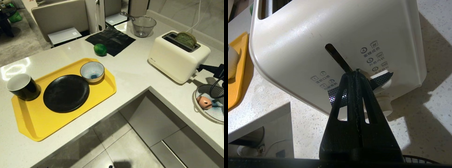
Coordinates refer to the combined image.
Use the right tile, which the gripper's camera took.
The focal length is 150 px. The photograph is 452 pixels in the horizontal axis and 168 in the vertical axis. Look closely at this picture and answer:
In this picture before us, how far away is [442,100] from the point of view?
17.9 cm

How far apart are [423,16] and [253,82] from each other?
0.384 m

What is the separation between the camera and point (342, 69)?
11.5cm

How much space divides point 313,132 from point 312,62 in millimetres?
168

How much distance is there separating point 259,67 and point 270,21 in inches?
1.24

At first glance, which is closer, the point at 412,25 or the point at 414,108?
the point at 412,25

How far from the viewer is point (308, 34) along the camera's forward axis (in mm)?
93

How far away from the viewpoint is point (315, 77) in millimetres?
118

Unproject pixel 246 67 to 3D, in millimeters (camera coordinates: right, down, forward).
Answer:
(-262, -46, 419)

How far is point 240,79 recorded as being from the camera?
0.388 metres

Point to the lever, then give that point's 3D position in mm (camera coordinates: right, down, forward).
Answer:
(383, 79), at (38, -4, 135)

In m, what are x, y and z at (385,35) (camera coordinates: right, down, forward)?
(0.029, -0.031, 0.099)

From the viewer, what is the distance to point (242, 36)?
0.493 m

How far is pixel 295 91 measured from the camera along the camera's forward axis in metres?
0.126

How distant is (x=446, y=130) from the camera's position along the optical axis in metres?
0.167

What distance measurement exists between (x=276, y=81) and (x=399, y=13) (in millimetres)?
94

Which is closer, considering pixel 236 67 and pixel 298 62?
pixel 298 62

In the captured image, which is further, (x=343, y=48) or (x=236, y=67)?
(x=236, y=67)
